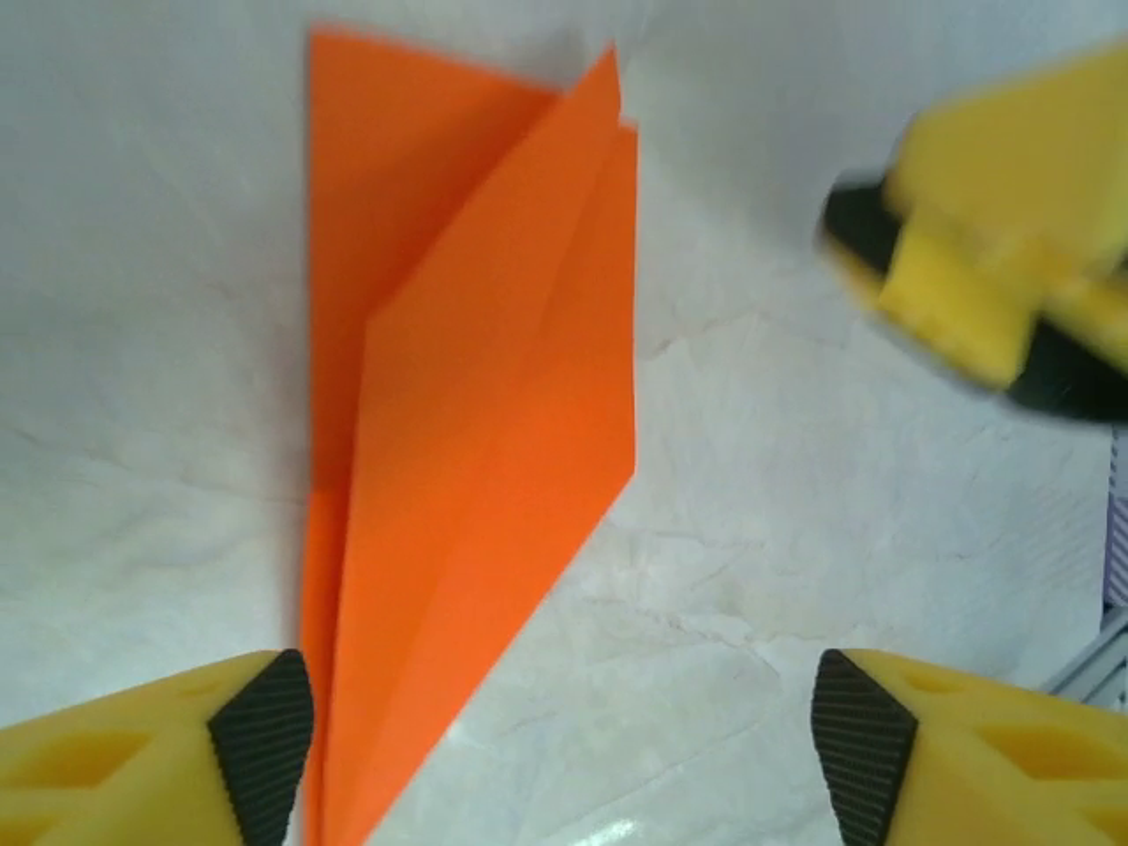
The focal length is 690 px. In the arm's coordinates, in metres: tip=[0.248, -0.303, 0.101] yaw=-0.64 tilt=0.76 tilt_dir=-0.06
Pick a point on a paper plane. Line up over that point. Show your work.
Paper plane: at (478, 439)
Spot straight below the gripper: (335, 564)
Gap right in the image ~ 0.039 m
Gap up in the image ~ 0.026 m
Image right, in the arm's axes = (cos(yaw), sin(yaw)) = (cos(-0.64), sin(-0.64)) = (0.802, -0.597)
Image up, in the arm's axes = (-sin(yaw), cos(yaw)) = (0.597, 0.802)
Move = gap right * image right + gap up * image up = 0.039 * (0.802, -0.597) + 0.026 * (0.597, 0.802) = (0.047, -0.002) m
Goal = tip + move = (0.248, -0.303) + (0.047, -0.002) = (0.295, -0.305) m
Length of the move = sqrt(0.047**2 + (-0.002)**2) = 0.047 m
Lined up to begin with (within 0.02 m)? 0.047 >= 0.02, so no
